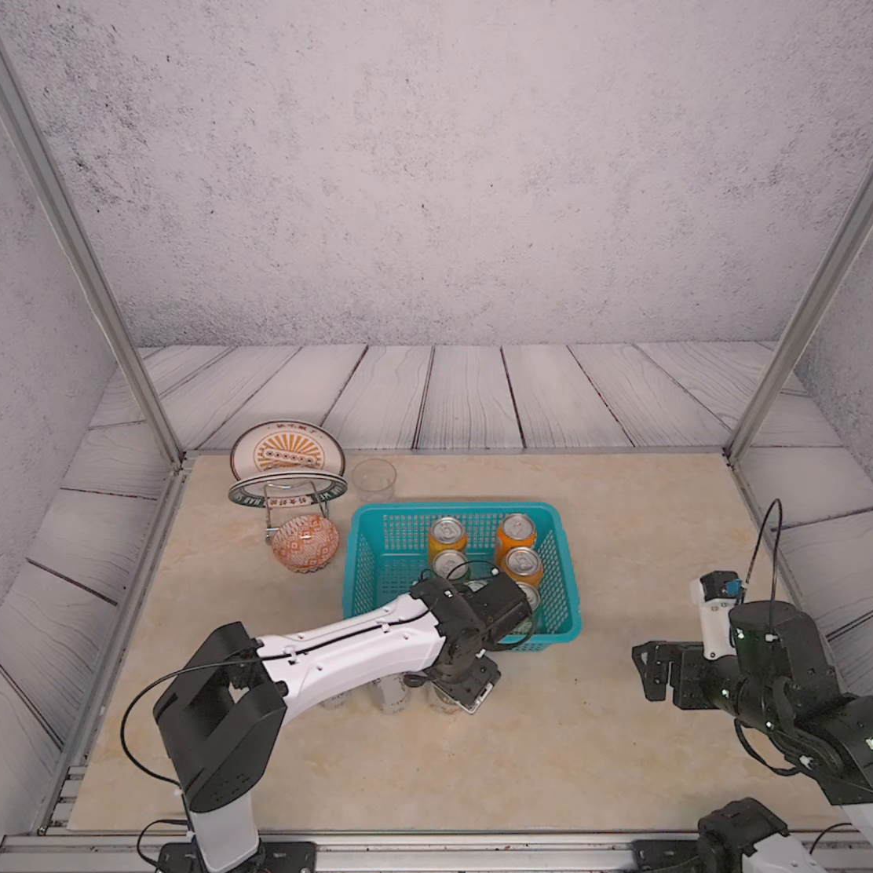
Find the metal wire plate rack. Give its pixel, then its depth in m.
(265, 496), 1.027 m
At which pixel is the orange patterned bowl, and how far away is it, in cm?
(305, 544), 107.7 cm
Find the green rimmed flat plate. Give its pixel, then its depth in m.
(281, 489), 1.007 m
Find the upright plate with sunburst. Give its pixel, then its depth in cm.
(275, 445), 103.1 cm
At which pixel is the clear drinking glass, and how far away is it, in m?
(374, 478), 1.135 m
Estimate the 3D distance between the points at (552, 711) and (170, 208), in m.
0.95
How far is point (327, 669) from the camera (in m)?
0.49
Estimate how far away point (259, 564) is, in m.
1.05
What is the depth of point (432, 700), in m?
0.90
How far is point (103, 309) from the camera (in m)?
0.99
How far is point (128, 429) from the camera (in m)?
1.11
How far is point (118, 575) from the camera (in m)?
1.06
